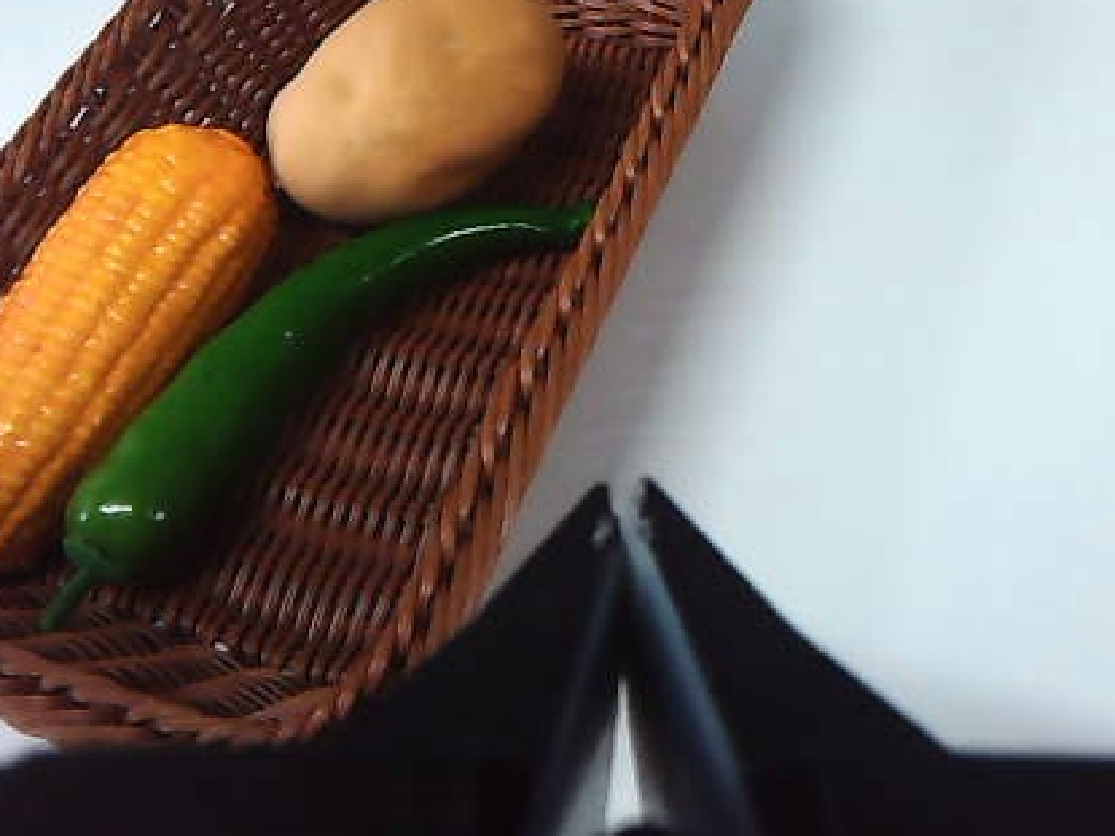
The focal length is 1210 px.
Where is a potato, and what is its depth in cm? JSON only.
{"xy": [420, 87], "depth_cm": 32.6}
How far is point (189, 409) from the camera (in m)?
0.305
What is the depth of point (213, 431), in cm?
30.4
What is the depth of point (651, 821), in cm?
11.7
